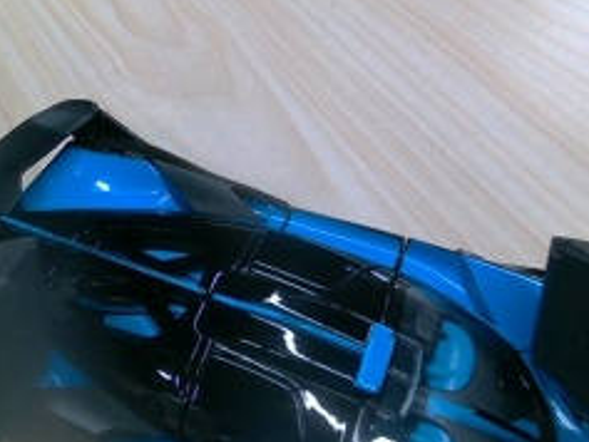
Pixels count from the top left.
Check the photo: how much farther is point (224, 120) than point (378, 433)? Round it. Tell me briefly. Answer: About 8 cm further away.
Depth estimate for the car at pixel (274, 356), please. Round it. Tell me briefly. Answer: Around 9 cm.
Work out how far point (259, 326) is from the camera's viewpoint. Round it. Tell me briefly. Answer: 9 cm or so.
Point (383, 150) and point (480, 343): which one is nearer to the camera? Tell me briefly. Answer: Going with point (480, 343).
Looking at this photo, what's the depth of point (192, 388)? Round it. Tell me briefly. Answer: It's roughly 8 cm from the lens.
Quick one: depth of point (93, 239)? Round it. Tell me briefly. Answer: Roughly 10 cm.
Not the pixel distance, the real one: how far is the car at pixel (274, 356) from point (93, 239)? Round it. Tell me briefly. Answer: Around 4 cm, point to point.
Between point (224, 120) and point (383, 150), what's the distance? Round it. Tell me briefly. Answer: I get 5 cm.
